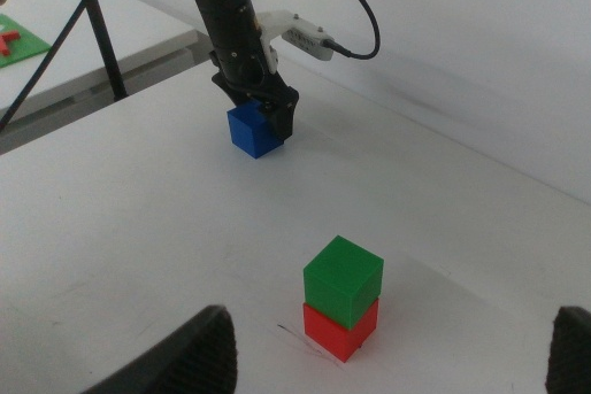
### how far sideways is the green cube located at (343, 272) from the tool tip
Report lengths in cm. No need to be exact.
Probably 3 centimeters to the left.

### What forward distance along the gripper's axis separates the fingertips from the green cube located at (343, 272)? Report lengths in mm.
Estimated 285 millimeters.

